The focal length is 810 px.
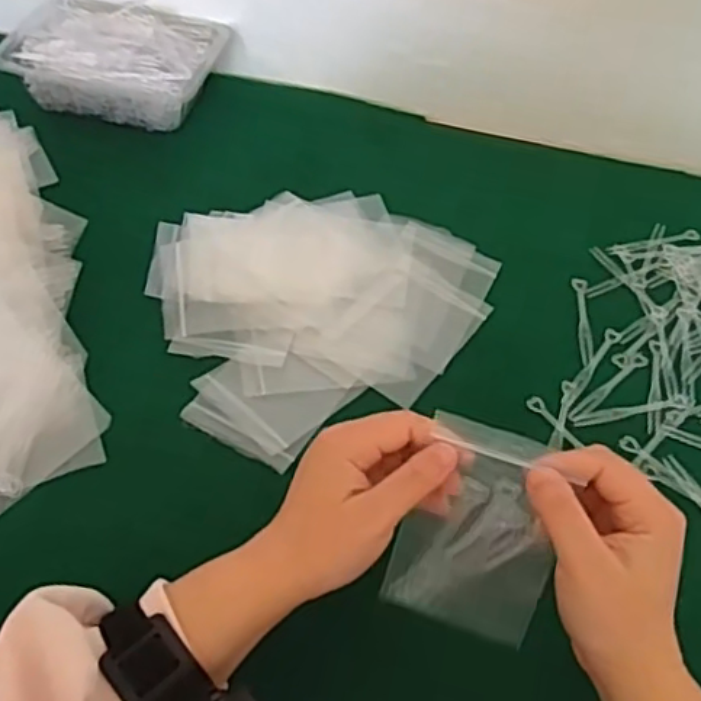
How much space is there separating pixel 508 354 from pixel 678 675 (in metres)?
0.26

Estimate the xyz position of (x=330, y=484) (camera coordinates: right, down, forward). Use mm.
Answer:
(-10, 66, 401)

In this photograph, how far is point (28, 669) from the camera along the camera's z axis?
0.35m

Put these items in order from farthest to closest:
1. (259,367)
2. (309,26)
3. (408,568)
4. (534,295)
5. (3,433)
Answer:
(309,26) > (534,295) > (259,367) > (3,433) > (408,568)

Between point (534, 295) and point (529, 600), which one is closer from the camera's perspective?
point (529, 600)

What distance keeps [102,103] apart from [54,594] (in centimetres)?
45.2

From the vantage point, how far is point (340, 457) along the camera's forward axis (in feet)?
1.33

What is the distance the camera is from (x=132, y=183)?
654 millimetres

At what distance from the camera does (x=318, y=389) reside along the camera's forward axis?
0.55m

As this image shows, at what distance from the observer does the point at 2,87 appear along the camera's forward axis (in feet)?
2.33

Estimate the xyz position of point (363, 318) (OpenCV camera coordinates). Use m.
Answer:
(0.009, -0.023, 0.590)

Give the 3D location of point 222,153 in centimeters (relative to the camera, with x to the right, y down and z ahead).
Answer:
(-10.7, -16.6, 68.3)

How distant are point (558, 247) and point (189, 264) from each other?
11.45 inches

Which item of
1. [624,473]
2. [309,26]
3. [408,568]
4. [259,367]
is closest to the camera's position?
[624,473]

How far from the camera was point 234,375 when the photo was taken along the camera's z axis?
0.55 metres

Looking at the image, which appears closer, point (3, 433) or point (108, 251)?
point (3, 433)

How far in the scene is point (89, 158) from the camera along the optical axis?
67.3cm

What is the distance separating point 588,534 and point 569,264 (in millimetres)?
308

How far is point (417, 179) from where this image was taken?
68.1 centimetres

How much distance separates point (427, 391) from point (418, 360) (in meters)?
0.03

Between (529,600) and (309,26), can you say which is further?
(309,26)

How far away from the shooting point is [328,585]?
0.40 m

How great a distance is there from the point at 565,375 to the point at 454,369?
0.259ft
